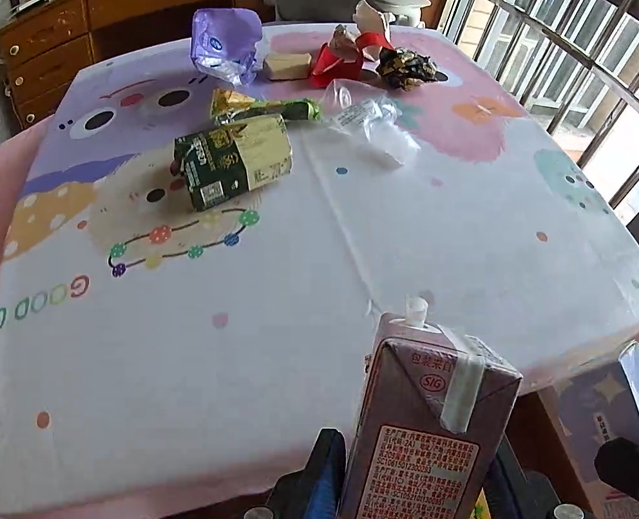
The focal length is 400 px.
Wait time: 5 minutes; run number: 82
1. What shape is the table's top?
The tabletop looks rectangular.
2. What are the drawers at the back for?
They are normally used for storing things.
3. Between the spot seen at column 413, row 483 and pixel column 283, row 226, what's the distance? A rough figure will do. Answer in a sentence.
My estimate is 25 cm.
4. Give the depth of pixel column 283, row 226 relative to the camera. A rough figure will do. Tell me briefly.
Estimated at 31 cm.
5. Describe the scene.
A table with a cartoon-print cloth has several crumpled wrappers and packets near its far side. A pinkish carton with a white cap is in front, between dark gripper fingers. Wooden drawers and metal railings are visible in the background.
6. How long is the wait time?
5 minutes.
